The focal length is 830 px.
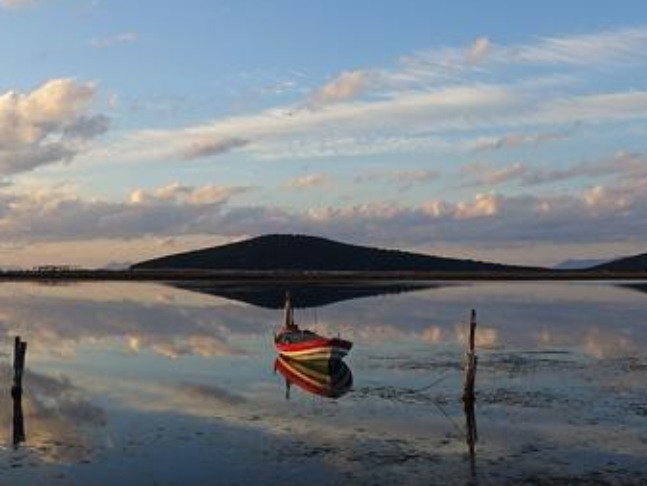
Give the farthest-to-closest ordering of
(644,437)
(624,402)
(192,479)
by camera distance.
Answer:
(624,402)
(644,437)
(192,479)

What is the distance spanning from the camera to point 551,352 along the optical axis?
2024 inches

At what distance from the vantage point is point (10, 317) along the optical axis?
74182 mm

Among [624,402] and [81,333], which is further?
[81,333]

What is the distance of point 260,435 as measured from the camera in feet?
86.6

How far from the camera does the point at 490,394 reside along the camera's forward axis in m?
35.2

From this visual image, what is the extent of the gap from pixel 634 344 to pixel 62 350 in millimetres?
37226

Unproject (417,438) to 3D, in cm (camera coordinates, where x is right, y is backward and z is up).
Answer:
(294, -2619, -616)

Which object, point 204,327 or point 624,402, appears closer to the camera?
point 624,402

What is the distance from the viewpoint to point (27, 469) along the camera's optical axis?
2135 cm

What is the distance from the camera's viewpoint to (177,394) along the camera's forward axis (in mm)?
33730

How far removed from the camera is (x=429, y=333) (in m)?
63.1

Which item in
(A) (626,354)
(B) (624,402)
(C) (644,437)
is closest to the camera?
(C) (644,437)

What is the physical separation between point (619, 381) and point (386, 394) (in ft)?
39.4

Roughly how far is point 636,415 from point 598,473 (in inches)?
374

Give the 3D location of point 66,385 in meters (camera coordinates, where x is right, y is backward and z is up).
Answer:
(-11.36, -36.17, -6.29)

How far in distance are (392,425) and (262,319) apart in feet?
159

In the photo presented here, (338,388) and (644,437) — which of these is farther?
(338,388)

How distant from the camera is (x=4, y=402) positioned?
103 feet

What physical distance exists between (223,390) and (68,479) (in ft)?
49.4

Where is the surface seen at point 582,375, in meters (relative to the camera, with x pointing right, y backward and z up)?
(12.74, -41.39, -6.54)

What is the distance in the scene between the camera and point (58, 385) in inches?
1420

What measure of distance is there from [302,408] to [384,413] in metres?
3.28
